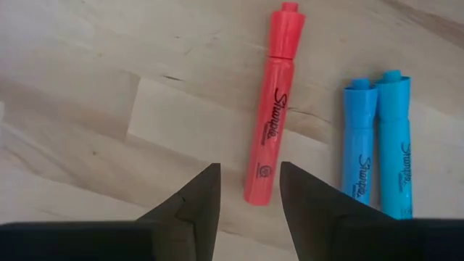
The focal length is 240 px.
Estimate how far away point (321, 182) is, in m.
0.08
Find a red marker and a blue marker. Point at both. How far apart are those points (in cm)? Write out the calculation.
Red marker: at (287, 20), depth ≈ 12.3 cm
Blue marker: at (359, 95), depth ≈ 13.4 cm
Gap across the image ≈ 5.8 cm
Depth gap = 13.4 - 12.3 = 1.1 cm
Straight-line distance = √(gap across the image² + depth gap²) = √(5.8² + 1.1²) = 5.9 cm
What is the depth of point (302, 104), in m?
0.15
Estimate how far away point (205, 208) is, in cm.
6.6
